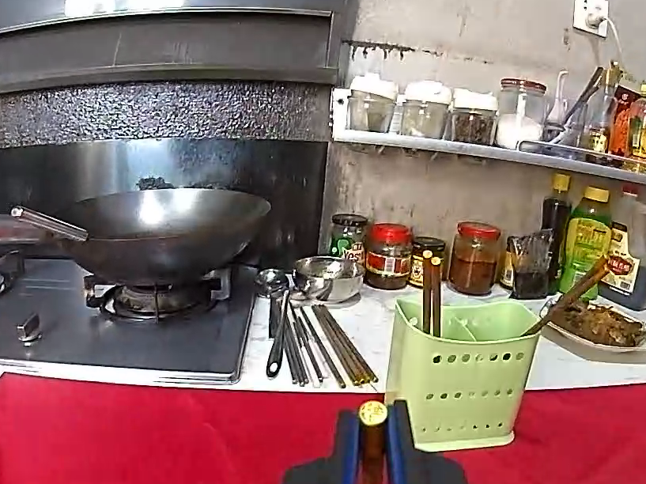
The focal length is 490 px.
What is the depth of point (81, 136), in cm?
79.0
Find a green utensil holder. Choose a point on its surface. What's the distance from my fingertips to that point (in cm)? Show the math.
Where the fingertips would meet: pixel (365, 433), depth ≈ 13.1 cm
Green utensil holder: pixel (462, 381), depth ≈ 45.2 cm
Forward = object depth − fingertip depth = 45.2 − 13.1 = 32.1 cm
Right of the fingertips ≈ 9.0 cm
Down from the fingertips ≈ 3.6 cm
Distance = √(forward² + right² + down²) = √(32.1² + 9.0² + 3.6²) = 33.5 cm
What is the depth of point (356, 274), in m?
0.833
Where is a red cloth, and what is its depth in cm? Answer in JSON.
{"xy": [58, 470], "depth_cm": 36.9}
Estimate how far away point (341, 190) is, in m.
0.912
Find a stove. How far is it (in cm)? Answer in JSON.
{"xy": [9, 310], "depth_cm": 63.5}
